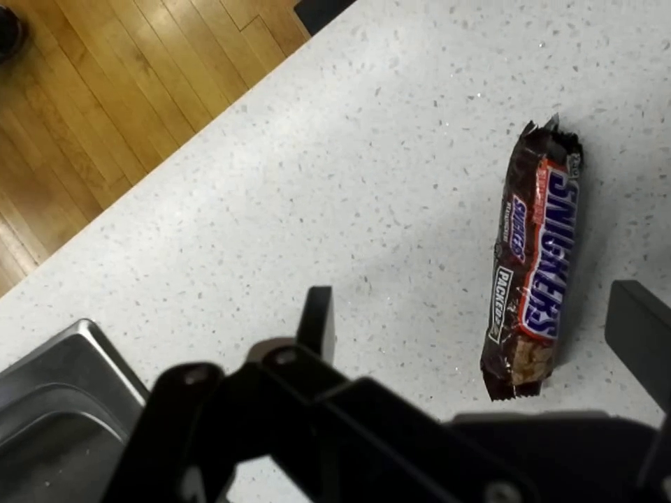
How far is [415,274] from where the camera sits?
0.26m

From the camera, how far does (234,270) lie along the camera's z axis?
297 millimetres

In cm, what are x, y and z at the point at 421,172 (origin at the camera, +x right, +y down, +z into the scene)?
(4.3, -3.9, 25.0)

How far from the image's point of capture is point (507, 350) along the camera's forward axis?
0.23 metres

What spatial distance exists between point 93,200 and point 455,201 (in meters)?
1.36

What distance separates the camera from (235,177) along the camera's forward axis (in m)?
0.28

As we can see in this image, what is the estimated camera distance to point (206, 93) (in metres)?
1.24

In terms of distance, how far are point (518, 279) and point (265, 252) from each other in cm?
13.7

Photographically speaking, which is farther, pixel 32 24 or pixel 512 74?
pixel 32 24

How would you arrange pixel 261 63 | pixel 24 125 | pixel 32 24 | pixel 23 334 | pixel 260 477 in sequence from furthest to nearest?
pixel 24 125 > pixel 32 24 > pixel 261 63 > pixel 23 334 > pixel 260 477

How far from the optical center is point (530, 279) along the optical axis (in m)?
0.22

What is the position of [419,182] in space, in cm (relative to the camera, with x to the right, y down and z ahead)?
(4.2, -3.4, 25.2)

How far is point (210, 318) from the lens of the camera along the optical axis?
31.0 cm

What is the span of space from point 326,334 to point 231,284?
0.17 m

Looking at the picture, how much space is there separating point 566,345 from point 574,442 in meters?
0.18

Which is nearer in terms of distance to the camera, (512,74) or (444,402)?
(512,74)

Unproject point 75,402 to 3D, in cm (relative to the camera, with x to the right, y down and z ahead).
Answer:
(-17.6, 10.3, 36.3)

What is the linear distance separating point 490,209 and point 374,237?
0.200 ft

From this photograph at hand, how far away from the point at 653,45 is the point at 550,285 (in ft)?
0.36

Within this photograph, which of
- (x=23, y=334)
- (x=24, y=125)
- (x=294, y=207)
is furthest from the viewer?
(x=24, y=125)

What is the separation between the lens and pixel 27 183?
145.8 cm

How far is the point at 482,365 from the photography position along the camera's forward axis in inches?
9.90

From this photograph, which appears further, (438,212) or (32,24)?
(32,24)
